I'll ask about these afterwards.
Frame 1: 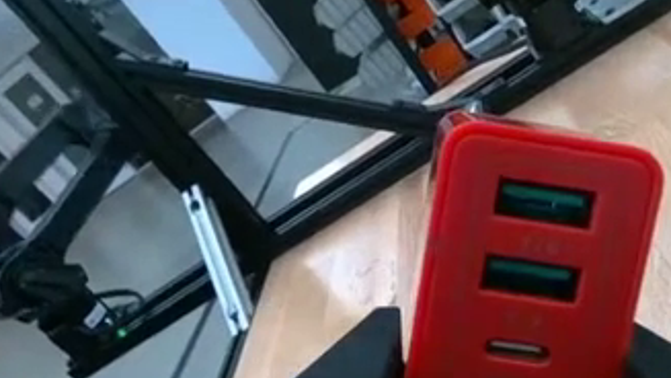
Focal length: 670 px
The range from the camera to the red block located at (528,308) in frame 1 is 3.1 inches.
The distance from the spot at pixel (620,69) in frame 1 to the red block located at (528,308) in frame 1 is 19.6 inches.
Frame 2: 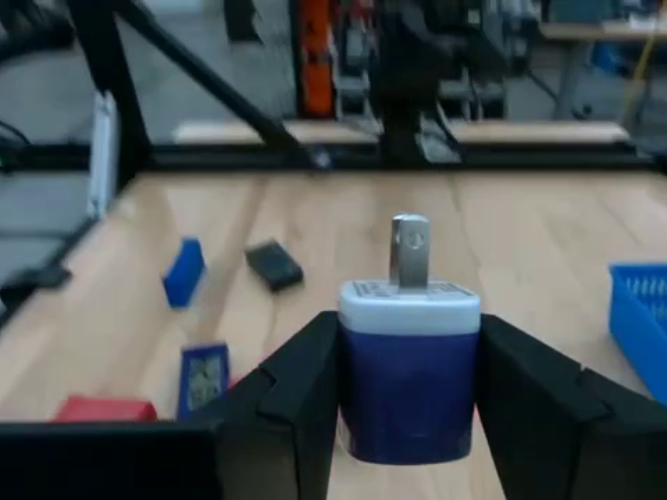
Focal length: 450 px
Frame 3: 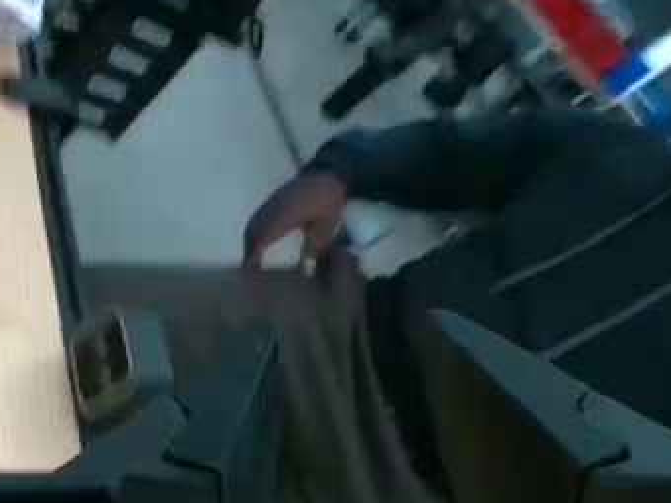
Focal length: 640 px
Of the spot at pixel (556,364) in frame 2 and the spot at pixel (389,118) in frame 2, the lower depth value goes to the spot at pixel (556,364) in frame 2.
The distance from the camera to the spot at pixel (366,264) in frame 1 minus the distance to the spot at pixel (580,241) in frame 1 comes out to 18.4 inches.
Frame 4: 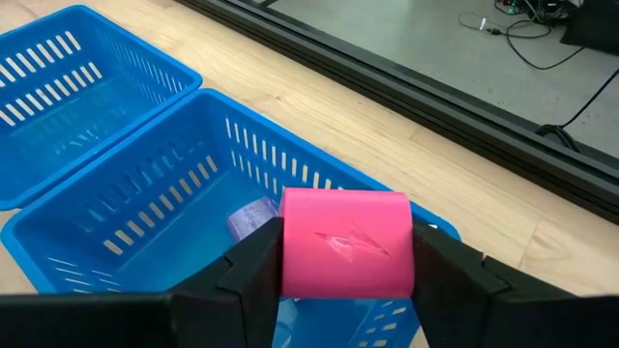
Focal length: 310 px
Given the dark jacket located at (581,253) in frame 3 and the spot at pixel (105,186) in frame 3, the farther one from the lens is the spot at pixel (105,186) in frame 3.
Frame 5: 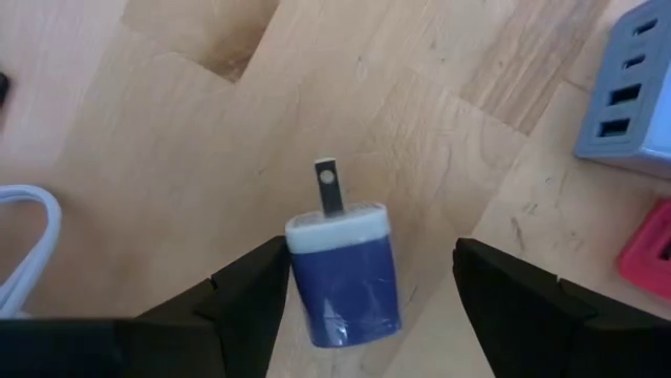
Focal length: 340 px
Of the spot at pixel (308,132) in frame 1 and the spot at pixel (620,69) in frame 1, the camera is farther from the spot at pixel (308,132) in frame 1.
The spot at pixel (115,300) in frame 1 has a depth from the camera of 31.8 inches.
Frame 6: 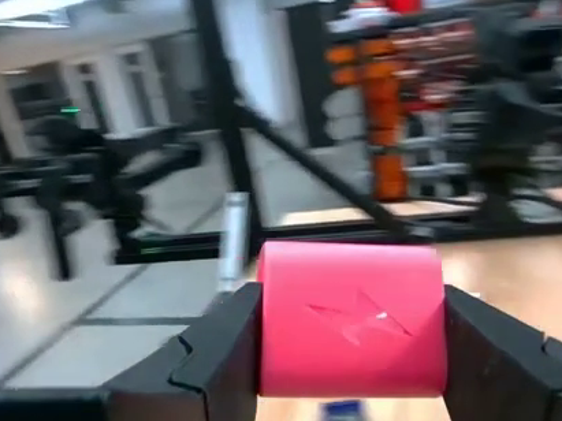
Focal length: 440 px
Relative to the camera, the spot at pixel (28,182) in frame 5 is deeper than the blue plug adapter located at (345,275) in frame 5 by 1.4 inches.
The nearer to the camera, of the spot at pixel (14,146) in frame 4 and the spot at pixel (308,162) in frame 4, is the spot at pixel (308,162) in frame 4.
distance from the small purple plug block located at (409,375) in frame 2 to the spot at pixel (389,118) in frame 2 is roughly 21.0 inches
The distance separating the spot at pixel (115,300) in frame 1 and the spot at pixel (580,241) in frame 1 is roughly 31.3 inches.
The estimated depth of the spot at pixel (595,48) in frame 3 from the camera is 107.6 inches.
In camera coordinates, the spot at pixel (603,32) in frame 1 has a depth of 22.0 inches.
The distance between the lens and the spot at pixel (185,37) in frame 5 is 4.6 inches.
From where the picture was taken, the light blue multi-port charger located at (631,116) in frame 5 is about 3.6 inches away.
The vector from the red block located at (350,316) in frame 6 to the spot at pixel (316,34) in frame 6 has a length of 161.0 inches.
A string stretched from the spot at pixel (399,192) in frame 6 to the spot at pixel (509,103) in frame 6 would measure 86.3 inches.
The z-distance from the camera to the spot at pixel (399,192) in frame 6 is 99.8 inches.
